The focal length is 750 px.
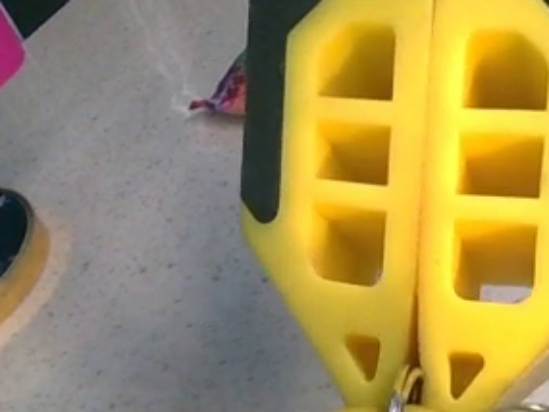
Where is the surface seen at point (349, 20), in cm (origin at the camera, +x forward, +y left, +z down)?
(9.7, -1.0, -2.4)

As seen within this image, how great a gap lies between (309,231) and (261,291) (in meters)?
0.335

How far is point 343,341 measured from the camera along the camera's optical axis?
0.325 feet

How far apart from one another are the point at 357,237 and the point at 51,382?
36.4 centimetres

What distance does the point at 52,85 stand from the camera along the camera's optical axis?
0.707 metres

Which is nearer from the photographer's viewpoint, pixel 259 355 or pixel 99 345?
pixel 259 355

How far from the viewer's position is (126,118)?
62.4 centimetres

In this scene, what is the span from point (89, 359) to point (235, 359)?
89 millimetres

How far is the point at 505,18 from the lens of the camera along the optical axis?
3.51 inches

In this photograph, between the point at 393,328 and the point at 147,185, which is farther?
the point at 147,185

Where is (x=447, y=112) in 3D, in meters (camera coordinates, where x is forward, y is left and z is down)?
(0.092, -0.022, -0.012)

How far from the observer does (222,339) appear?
414 millimetres

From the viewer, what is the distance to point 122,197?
0.541m

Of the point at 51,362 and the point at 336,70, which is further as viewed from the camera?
the point at 51,362

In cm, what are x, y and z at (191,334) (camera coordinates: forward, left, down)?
(42.5, 4.4, 7.0)

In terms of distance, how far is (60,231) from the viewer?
0.534 metres

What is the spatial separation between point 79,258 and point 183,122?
143 millimetres

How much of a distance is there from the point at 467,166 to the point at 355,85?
20 millimetres

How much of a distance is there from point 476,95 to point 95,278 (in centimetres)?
41.6

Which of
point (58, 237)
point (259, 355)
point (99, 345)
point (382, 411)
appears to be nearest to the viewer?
point (382, 411)

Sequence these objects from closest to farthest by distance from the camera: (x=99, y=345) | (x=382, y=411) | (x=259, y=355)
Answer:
(x=382, y=411) → (x=259, y=355) → (x=99, y=345)

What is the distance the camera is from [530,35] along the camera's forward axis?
8.8cm

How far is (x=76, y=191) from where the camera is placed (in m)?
0.565
